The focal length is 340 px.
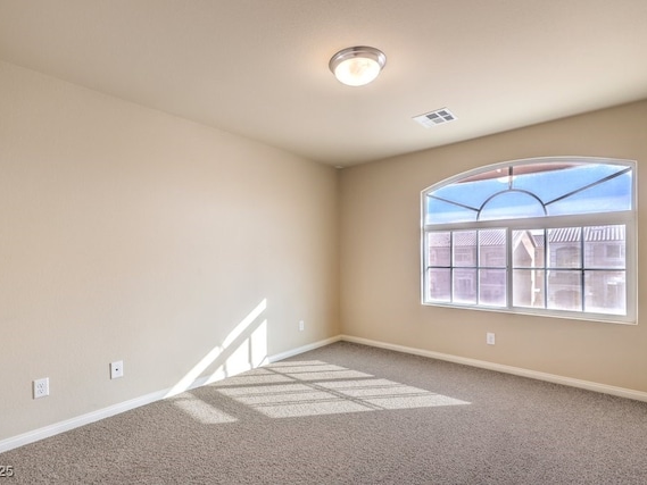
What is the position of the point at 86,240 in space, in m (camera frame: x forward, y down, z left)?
(2.52, -0.02, 1.80)

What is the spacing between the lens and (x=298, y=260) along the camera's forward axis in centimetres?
441

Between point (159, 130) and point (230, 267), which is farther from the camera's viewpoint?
point (230, 267)

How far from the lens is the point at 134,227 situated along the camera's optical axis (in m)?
2.80

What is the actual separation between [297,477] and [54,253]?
222 cm

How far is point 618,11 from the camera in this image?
1862 mm

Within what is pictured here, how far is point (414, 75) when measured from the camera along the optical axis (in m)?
2.47

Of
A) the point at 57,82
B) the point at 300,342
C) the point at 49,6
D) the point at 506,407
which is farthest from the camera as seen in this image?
the point at 300,342

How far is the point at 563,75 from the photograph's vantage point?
8.25ft

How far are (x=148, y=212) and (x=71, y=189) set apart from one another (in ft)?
1.91

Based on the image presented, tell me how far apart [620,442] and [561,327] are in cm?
118

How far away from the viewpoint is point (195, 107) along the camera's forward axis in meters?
2.91

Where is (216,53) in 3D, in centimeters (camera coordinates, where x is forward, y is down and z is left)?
(215, -121, 69)

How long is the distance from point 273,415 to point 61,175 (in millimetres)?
2406

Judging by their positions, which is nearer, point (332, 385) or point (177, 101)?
point (177, 101)

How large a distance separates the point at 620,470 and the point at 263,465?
2.11 meters

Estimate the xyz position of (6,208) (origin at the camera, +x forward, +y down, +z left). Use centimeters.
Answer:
(216, -22, 208)

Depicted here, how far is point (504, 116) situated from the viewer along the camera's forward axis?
326 centimetres

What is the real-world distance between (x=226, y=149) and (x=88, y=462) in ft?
9.17

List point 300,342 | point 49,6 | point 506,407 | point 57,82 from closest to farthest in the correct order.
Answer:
point 49,6
point 57,82
point 506,407
point 300,342

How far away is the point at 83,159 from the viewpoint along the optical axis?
2.51 metres

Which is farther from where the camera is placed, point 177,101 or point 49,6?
point 177,101

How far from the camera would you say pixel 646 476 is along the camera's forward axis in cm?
201
